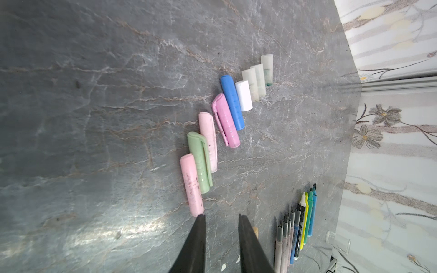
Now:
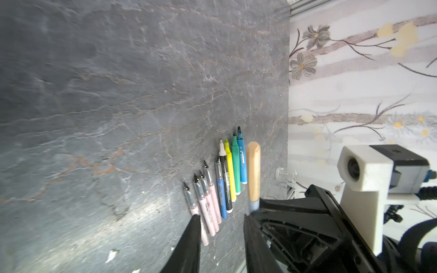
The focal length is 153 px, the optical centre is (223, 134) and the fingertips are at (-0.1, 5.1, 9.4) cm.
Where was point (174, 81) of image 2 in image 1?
[292, 142]
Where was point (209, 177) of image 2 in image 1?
[293, 221]
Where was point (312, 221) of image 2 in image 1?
out of view
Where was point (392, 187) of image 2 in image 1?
out of view
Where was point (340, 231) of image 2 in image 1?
out of view
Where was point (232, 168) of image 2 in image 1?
[306, 219]
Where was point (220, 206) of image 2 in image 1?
[291, 250]
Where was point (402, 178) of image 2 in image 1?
out of view
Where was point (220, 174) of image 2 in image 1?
[298, 221]
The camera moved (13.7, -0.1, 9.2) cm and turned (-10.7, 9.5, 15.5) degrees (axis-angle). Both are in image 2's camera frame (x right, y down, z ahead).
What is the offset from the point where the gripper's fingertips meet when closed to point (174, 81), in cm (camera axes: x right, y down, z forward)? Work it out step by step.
Match in image 1: (292, 142)
Lens distortion: small
With the camera's turn undone = (292, 142) rotated by (10.7, -9.5, -15.5) degrees = (260, 99)
Disparity in x = 260 - 174 = 86 px
Pixels from centre = 260 - 223 = 37 px
Depth = (focal length × move right - pixels from centre × move ahead) / disparity = (153 × 13.7 - 37 × 9.2) / 86 = (2096.1 - 340.4) / 86 = 1755.7 / 86 = 20.4 cm
Right of the camera ≈ -6.5 cm
Down from the camera ≈ -6.8 cm
From the fingertips = (right, down, depth) - fingertips = (-6.5, -6.8, 20.4) - (-0.1, 5.1, 9.4) = (-6.4, -11.9, 11.0) cm
Between the fingers? no
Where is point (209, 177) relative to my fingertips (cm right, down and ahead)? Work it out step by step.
Match in image 1: (293, 221)
Lens distortion: small
With the camera's turn undone = (293, 221) rotated by (10.7, -9.5, -15.5) degrees = (275, 167)
Disparity in x = 275 - 209 = 66 px
Pixels from centre = 275 - 223 = 52 px
Depth = (focal length × move right - pixels from centre × move ahead) / disparity = (153 × 13.7 - 52 × 9.2) / 66 = (2096.1 - 478.4) / 66 = 1617.7 / 66 = 24.5 cm
Right of the camera ≈ -2.2 cm
Down from the camera ≈ 6.4 cm
From the fingertips = (right, down, depth) - fingertips = (-2.2, 6.4, 24.5) - (-0.1, 5.1, 9.4) = (-2.1, 1.3, 15.1) cm
Between the fingers? no
